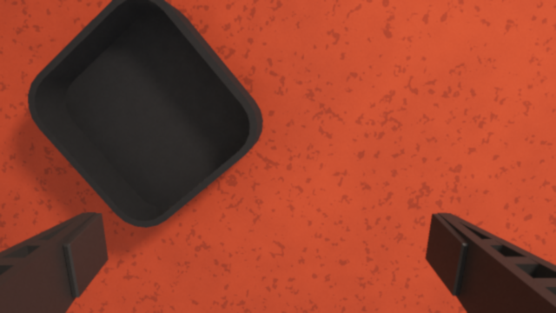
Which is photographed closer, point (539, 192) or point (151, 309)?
point (539, 192)

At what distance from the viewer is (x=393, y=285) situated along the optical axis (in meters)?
0.238

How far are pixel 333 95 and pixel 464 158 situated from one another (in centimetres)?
9.1

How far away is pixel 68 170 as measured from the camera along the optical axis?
24.0 centimetres

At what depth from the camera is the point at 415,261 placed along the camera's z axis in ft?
0.768

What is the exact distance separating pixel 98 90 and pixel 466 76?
227mm

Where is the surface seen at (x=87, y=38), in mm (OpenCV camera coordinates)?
(-106, -65, 197)

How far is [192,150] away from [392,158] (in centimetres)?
12.7

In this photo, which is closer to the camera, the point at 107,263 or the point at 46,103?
the point at 46,103

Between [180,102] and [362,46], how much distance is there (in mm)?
117

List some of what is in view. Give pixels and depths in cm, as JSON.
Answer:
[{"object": "tray", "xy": [144, 109], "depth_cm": 22.6}]

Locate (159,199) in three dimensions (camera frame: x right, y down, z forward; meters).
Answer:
(-0.079, 0.028, 0.236)

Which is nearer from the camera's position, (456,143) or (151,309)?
(456,143)

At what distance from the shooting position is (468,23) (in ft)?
0.683

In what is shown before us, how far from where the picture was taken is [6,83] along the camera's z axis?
9.16 inches

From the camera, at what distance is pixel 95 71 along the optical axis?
0.225 meters

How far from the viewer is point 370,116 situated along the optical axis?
0.221 m

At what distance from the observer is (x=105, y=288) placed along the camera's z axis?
0.253m
